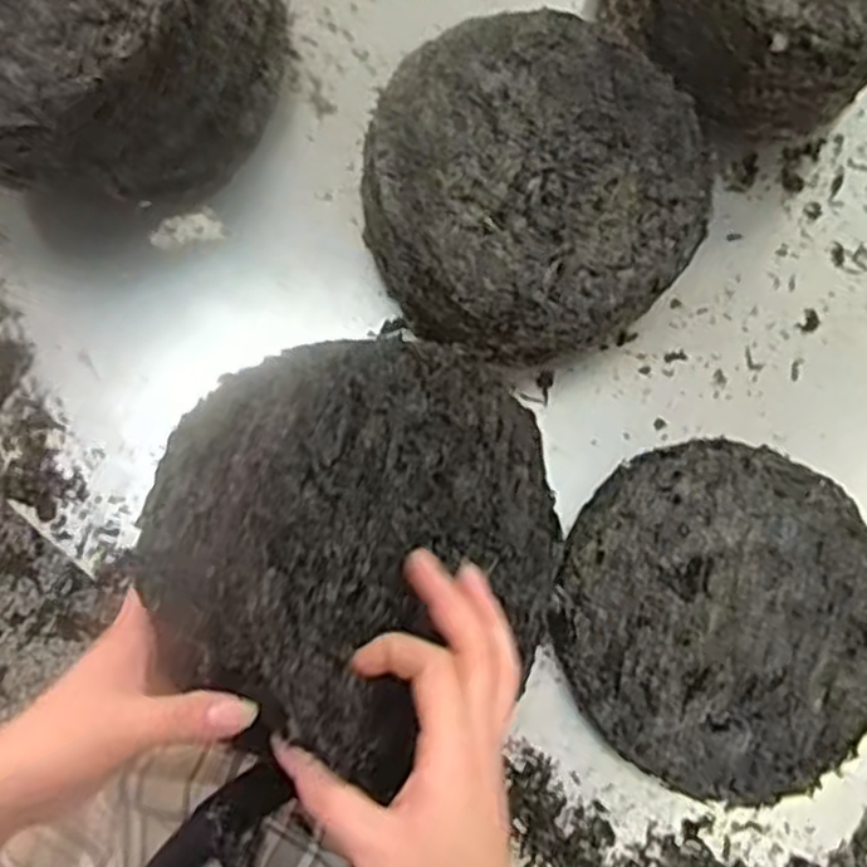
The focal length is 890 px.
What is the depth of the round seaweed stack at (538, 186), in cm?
56.8
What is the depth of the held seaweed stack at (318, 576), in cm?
43.0
